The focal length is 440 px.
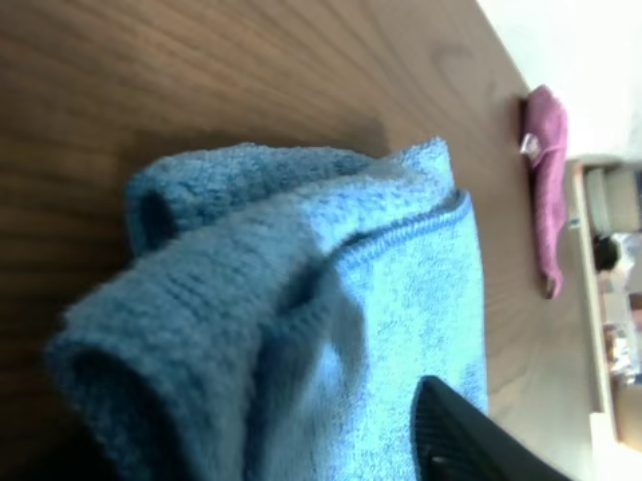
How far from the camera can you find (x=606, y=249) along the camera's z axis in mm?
1162

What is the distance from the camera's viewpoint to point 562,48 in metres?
0.551

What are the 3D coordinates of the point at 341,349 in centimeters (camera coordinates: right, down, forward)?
(0.5, 2.7, 11.0)

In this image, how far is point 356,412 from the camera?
0.118 metres

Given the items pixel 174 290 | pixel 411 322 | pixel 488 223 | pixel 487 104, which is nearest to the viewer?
pixel 174 290

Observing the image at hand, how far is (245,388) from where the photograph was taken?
7.5cm

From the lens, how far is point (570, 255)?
0.792 metres

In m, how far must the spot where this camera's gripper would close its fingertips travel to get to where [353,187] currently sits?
0.055

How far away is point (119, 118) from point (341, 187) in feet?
0.182

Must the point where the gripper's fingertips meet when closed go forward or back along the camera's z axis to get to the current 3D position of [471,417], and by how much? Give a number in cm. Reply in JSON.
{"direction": "back", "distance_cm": 2.1}

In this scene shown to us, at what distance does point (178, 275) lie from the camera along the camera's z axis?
0.071 metres

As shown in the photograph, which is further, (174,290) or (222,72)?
(222,72)

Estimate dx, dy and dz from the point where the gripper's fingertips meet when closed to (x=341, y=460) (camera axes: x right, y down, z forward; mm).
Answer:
(13, 23, 18)

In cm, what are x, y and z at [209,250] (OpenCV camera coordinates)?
(-2.0, 0.2, 7.8)

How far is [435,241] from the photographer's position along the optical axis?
151mm

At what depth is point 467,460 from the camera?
0.224ft

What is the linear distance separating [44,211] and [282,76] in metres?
0.091

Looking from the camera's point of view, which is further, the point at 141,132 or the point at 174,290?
the point at 141,132

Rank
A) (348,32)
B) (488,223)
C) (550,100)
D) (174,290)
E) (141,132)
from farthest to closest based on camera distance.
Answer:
(550,100), (488,223), (348,32), (141,132), (174,290)

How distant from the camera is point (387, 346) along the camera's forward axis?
131mm

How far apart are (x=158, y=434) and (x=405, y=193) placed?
0.099 m

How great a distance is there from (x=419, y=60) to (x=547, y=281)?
1.321 feet

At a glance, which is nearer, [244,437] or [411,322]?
[244,437]

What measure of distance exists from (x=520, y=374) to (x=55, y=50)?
1.343ft

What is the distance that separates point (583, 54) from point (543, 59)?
0.172ft

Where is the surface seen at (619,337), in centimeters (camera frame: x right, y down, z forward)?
(71.6, 23.3, 108.5)

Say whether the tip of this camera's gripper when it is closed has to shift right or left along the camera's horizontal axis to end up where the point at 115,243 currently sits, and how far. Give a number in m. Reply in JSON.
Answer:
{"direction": "left", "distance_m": 0.036}
